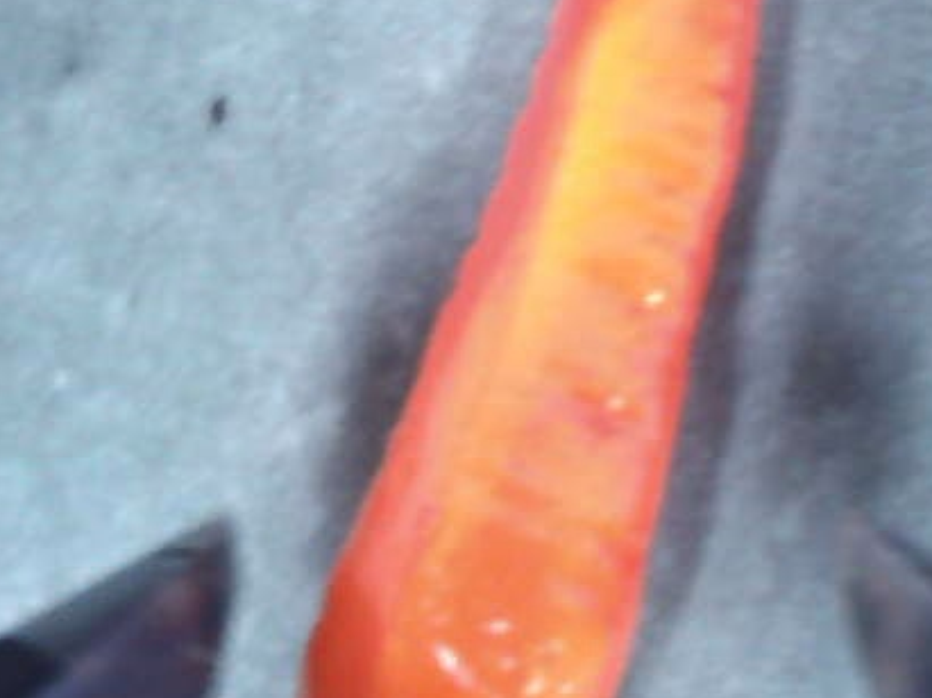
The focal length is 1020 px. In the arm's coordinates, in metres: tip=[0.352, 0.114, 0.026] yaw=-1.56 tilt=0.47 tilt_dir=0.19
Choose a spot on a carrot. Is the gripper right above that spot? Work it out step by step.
Carrot: pixel (484, 603)
Going straight down, the gripper lands at: (543, 543)
Error right in the image ≈ -0.004 m
Error up in the image ≈ -0.004 m
Image right, in the arm's axes = (cos(yaw), sin(yaw)) = (cos(-1.56), sin(-1.56)) = (0.011, -1.000)
Image up, in the arm's axes = (-sin(yaw), cos(yaw)) = (1.000, 0.011)
Move = error right · image right + error up · image up = -0.004 · (0.011, -1.000) + (-0.004) · (1.000, 0.011) = (-0.004, 0.004) m
New position = tip + move = (0.352, 0.114) + (-0.004, 0.004) = (0.348, 0.118) m
Length of the move = √((-0.004)² + 0.004²) = 0.006 m
Lined up (within 0.02 m)? 0.006 < 0.02, so yes
